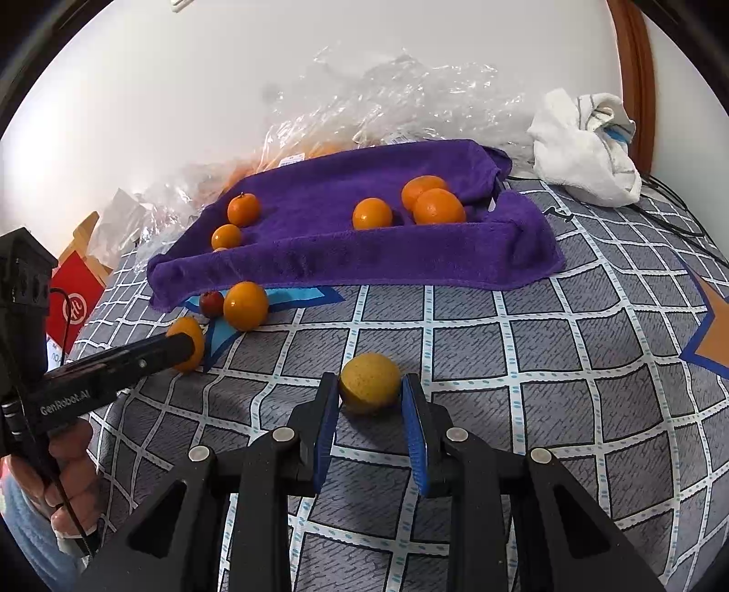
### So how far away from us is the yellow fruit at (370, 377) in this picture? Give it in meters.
Roughly 0.11 meters

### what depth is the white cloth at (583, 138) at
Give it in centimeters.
Roughly 17 centimeters

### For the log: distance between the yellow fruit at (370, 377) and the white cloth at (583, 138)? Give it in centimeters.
Roughly 29 centimeters

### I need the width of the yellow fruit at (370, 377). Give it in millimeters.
Roughly 25 millimeters

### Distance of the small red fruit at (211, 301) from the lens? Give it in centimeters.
Roughly 20 centimeters

